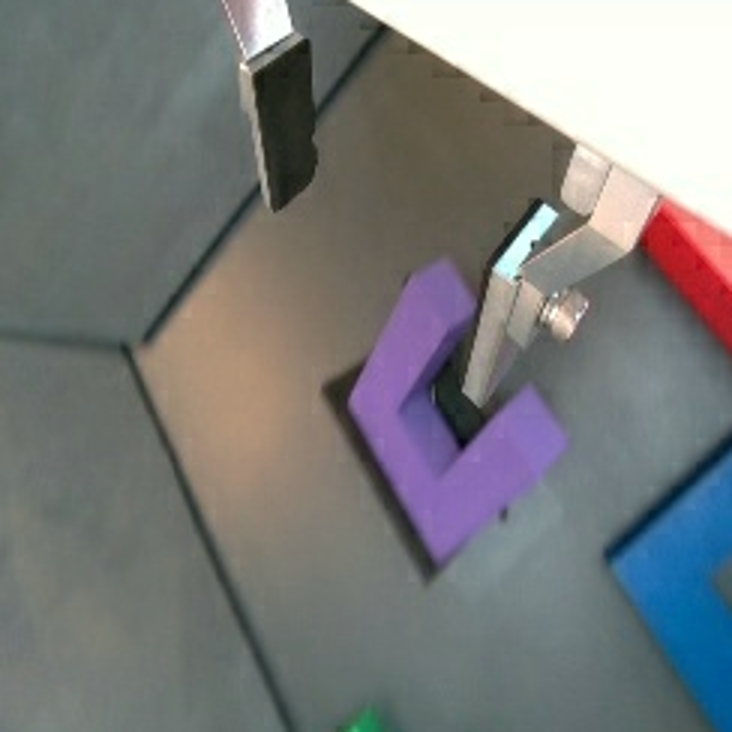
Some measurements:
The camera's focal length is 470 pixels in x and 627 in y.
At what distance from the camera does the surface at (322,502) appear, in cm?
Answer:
35.6cm
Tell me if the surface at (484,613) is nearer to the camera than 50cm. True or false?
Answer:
true
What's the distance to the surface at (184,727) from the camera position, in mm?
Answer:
324mm
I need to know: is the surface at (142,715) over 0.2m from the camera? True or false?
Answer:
true
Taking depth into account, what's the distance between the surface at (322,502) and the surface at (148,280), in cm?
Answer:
20.8cm
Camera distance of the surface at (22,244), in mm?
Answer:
368mm
